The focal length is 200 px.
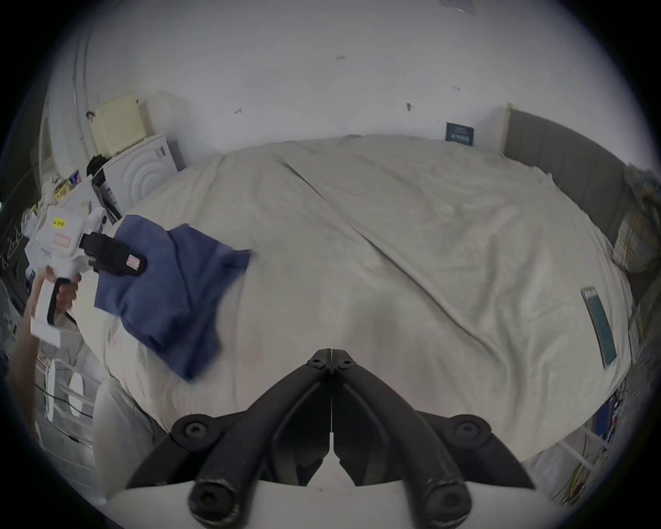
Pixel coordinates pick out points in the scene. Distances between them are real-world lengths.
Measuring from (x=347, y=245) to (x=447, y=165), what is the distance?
0.47 meters

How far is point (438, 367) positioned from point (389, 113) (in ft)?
3.69

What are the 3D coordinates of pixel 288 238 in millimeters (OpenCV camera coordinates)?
(-64, -40, 293)

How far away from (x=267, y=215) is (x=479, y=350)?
0.38m

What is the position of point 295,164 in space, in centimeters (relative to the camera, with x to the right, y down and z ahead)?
(-10.2, -29.5, 52.5)

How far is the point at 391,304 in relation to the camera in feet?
0.67

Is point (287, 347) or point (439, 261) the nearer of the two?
point (287, 347)

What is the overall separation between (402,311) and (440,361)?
68 mm

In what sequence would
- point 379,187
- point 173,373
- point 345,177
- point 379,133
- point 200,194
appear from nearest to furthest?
1. point 173,373
2. point 379,187
3. point 345,177
4. point 200,194
5. point 379,133

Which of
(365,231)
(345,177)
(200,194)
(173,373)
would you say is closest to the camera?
(173,373)

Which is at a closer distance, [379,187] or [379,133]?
[379,187]

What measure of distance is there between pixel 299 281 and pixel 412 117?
1080 mm

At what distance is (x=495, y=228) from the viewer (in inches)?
10.41

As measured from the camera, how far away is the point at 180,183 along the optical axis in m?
0.69

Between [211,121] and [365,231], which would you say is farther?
[211,121]

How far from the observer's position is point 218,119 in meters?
0.90

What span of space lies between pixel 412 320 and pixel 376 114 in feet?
3.51

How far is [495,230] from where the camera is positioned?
260 millimetres

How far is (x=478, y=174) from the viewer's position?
42.1cm

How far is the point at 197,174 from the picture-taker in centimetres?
72.7

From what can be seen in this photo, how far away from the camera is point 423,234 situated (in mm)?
273

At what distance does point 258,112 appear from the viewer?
2.864 ft

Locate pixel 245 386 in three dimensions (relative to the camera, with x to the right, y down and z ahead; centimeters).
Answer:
(-8.2, 11.8, 15.5)
